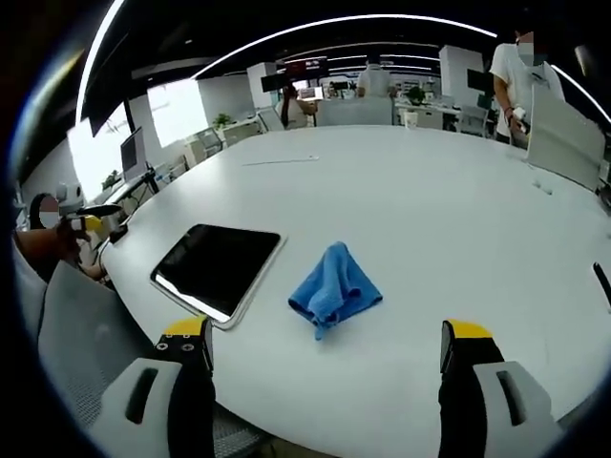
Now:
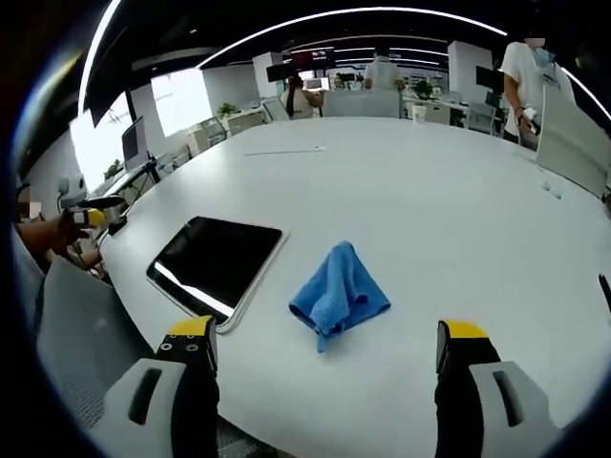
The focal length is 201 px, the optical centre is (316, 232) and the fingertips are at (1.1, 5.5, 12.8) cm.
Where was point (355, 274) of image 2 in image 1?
[348, 271]
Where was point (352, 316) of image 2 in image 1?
[347, 307]
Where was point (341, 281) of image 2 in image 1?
[335, 277]
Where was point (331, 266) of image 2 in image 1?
[327, 264]
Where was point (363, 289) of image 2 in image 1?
[356, 284]
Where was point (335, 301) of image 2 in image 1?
[330, 294]
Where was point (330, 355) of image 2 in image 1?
[328, 343]
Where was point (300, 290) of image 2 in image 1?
[298, 287]
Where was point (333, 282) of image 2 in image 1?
[328, 278]
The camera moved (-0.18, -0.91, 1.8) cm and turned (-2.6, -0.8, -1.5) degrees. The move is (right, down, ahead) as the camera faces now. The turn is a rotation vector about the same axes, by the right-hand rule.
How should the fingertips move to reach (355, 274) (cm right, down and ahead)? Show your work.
In image 1: (348, 271)
Lens distortion: too large to triangulate
Depth: about 19.5 cm
Right of the camera = (x - centre x) * depth / focal length = (355 - 316) * 19.5 / 201 = 3.8 cm
Down from the camera = (y - centre y) * depth / focal length = (274 - 232) * 19.5 / 201 = 4.1 cm
From the fingertips = (right, down, depth) - fingertips = (3.8, 4.1, 19.5) - (1.1, 5.5, 12.8) = (2.7, -1.4, 6.7) cm
Between the fingers? no
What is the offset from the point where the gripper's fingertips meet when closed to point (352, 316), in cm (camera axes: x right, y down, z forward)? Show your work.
In image 1: (347, 307)
Lens distortion: too large to triangulate
Depth: about 17.0 cm
Right of the camera: about 3.3 cm
Down from the camera: about 7.7 cm
From the fingertips = (right, down, depth) - fingertips = (3.3, 7.7, 17.0) - (1.1, 5.5, 12.8) = (2.2, 2.2, 4.2) cm
Between the fingers? no
